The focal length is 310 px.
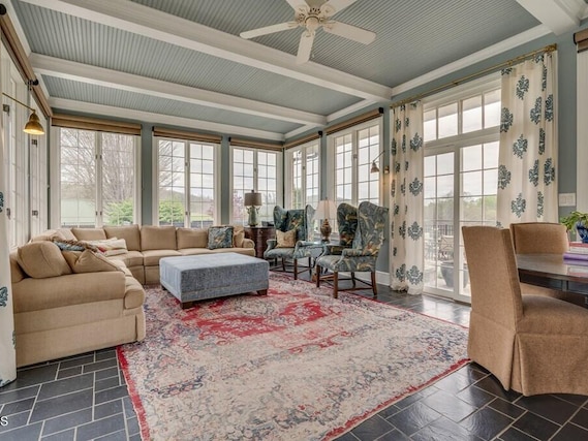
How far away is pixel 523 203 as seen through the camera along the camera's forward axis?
10.1ft

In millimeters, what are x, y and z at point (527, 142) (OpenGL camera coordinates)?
(2249, 759, -3054)

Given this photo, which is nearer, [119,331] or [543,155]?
[119,331]

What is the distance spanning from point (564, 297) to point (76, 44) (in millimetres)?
5015

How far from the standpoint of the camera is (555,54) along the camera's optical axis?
2914mm

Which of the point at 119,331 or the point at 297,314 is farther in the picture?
the point at 297,314

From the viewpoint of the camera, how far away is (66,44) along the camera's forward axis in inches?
122

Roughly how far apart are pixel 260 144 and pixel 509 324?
555cm

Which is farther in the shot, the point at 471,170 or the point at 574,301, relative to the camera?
the point at 471,170

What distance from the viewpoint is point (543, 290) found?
8.34 feet

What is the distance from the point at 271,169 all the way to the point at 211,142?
1.48 meters

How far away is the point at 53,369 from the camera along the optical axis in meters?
2.05

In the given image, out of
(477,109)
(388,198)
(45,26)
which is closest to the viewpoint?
(45,26)

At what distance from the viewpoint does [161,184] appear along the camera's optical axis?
5.53 m

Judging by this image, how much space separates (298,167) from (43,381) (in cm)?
546

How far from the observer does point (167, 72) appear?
12.6 ft

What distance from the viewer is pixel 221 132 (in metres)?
6.16

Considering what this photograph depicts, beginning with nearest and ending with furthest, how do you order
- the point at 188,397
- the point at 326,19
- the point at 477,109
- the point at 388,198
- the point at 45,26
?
the point at 188,397 → the point at 326,19 → the point at 45,26 → the point at 477,109 → the point at 388,198

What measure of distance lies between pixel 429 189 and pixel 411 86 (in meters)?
1.42

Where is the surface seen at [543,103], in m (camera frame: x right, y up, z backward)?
(2.30, 1.08, -2.93)

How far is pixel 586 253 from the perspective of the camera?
6.52ft

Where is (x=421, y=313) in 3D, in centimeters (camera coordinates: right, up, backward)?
(134, -99, -330)

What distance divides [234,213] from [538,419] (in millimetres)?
5467
